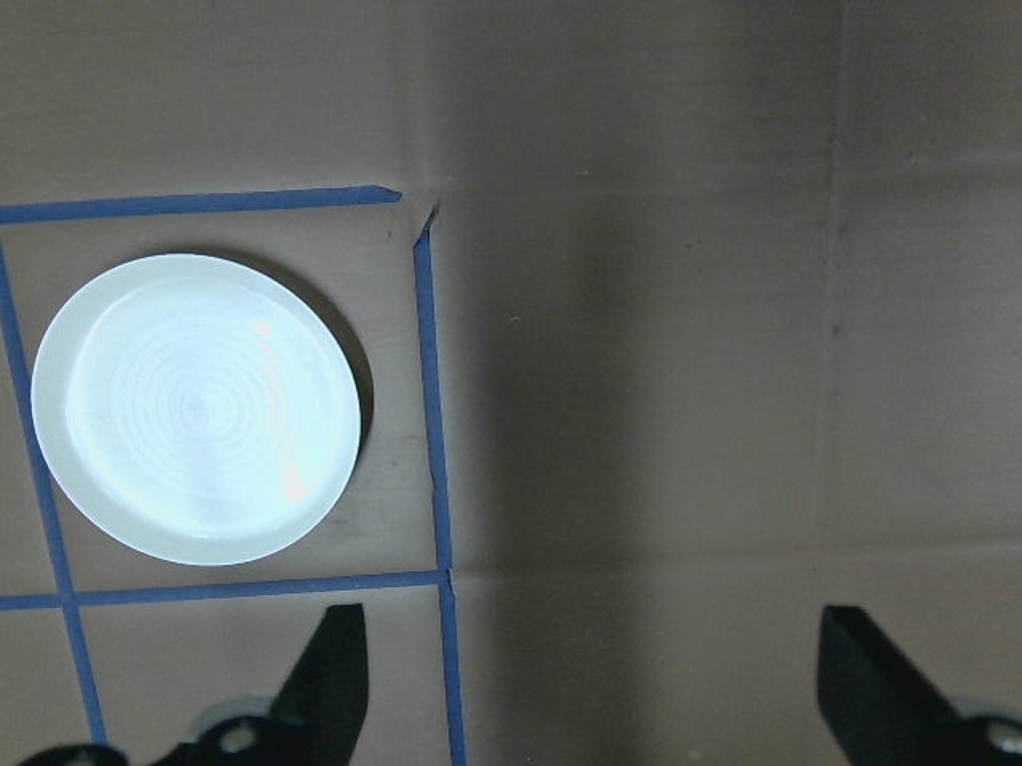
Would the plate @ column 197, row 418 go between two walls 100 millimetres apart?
no
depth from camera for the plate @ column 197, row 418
The plate @ column 197, row 418 is at a depth of 436 millimetres.
